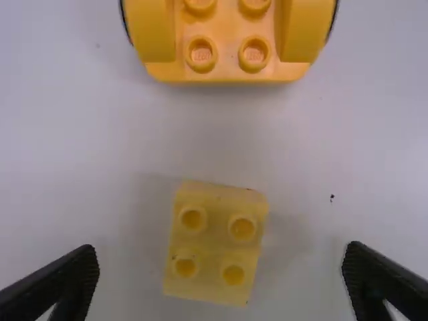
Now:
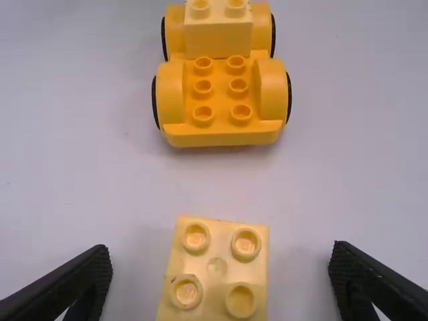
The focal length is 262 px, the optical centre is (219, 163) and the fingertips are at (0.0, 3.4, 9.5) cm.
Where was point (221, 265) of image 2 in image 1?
[219, 246]
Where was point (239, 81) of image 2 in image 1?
out of view
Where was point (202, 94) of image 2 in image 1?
[198, 11]
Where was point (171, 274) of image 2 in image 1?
[172, 252]
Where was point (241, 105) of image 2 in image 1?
[255, 38]
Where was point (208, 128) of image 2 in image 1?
[208, 72]
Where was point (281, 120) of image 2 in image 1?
[309, 63]
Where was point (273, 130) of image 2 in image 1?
[295, 78]
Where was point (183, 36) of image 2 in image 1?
out of view
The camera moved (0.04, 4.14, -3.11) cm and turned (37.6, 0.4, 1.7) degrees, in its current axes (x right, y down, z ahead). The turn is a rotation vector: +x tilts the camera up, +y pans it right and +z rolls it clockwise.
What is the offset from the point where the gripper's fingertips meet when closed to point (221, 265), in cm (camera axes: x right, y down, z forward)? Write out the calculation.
Same point in image 1: (219, 246)
Lens distortion: small
Without the rotation = (219, 246) rotated by (-37.6, -0.4, -1.7) degrees = (224, 540)
Shift in y = 540 − 265 = 275 px
Pixels from centre = 540 − 163 = 377 px
Depth = (focal length × move down − pixels from centre × move ahead) ÷ shift = (262 × 4.14 − 377 × (-3.11)) ÷ 275 = (1084.68 − (-1172.47)) ÷ 275 = 2257.15 ÷ 275 = 8.2 cm
Right of the camera = (x − centre x) × depth ÷ focal length = (221 − 219) × 8.2 ÷ 262 = 0.1 cm
Down from the camera = (y − centre y) × depth ÷ focal length = (265 − 163) × 8.2 ÷ 262 = 3.2 cm
From the fingertips = (right, down, depth) − fingertips = (0.1, 3.2, 8.2) − (0.0, 3.4, 9.5) = (0.1, -0.2, -1.3) cm
Is that point where the fingertips would close? yes
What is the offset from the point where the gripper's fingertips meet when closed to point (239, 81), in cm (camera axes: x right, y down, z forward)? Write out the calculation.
Same point in image 1: out of view, so can't triangulate
Estimated depth ≈ 12.0 cm
Right of the camera = (x − centre x) × depth ÷ focal length = (239 − 219) × 12.0 ÷ 262 = 0.9 cm
Down from the camera = (y − centre y) × depth ÷ focal length = (81 − 163) × 12.0 ÷ 262 = -3.8 cm
From the fingertips = (right, down, depth) − fingertips = (0.9, -3.8, 12.0) − (0.0, 3.4, 9.5) = (0.9, -7.2, 2.5) cm
Is that point where the fingertips would close? no
